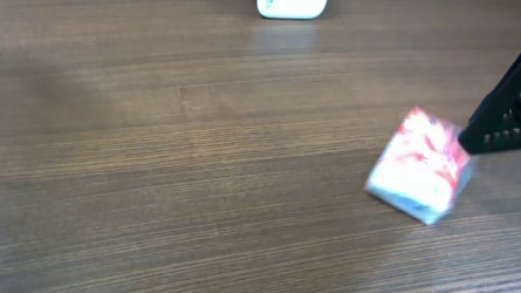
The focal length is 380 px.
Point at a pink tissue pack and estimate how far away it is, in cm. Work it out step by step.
Position in the image: (420, 174)
Opposite edges: (387, 145), (463, 187)
Size in the image = sqrt((463 - 387)**2 + (187 - 145)**2) = 87 px
Actual size ~ 6.3 cm
Depth = focal length * actual size / size in the image = 380 * 6.3 / 87 = 27.5 cm
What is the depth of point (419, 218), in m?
0.284
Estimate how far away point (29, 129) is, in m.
0.318
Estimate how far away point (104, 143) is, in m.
0.313
